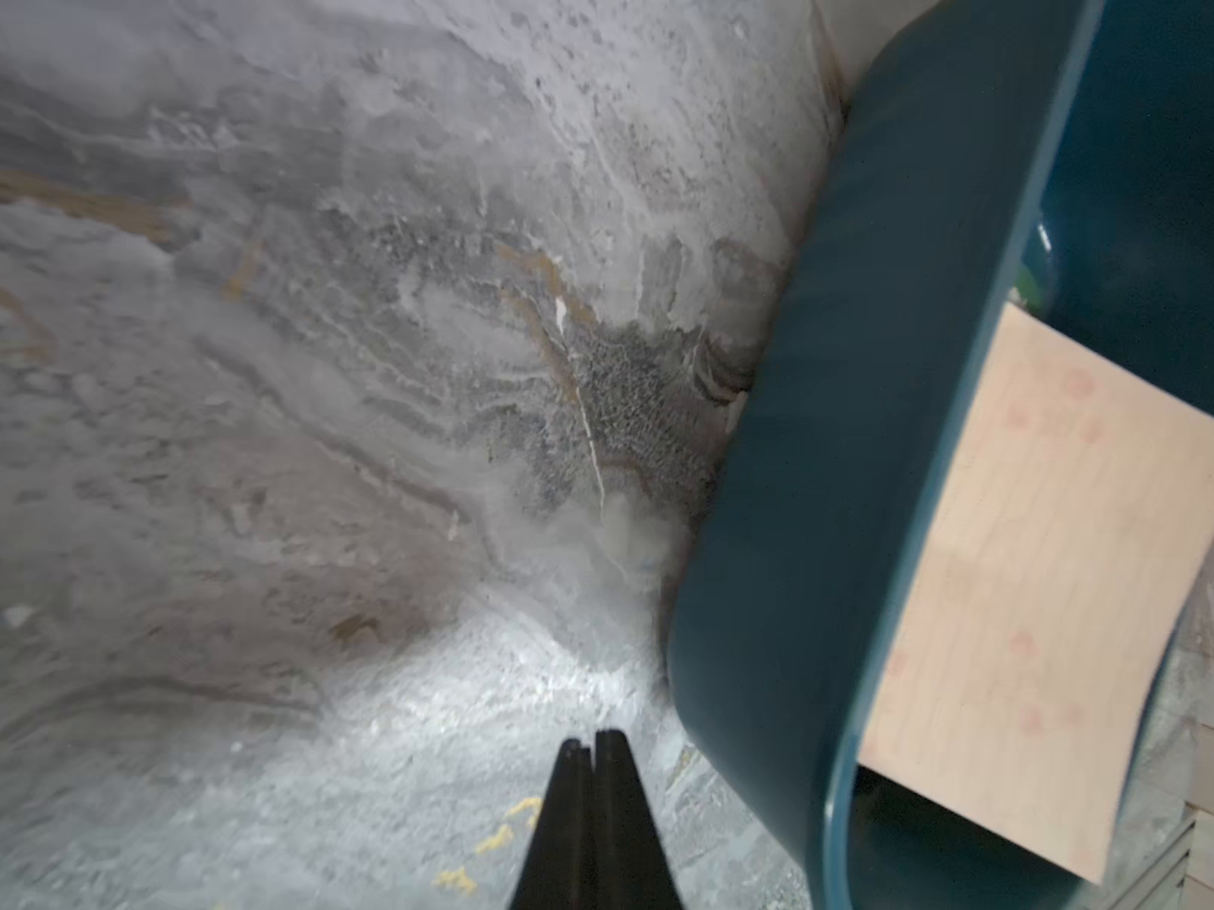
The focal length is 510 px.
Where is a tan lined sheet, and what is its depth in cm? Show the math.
Location: (1094, 475)
Edges: (971, 819), (1131, 375)
Size in the image = √((1131 − 971)² + (819 − 375)²) = 472 px
Actual size ≈ 13.2 cm
Depth = focal length × actual size ÷ size in the image = 510 × 13.2 ÷ 472 = 14.3 cm
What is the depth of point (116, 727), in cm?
9.1
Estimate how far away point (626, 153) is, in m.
0.12
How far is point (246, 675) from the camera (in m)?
0.10
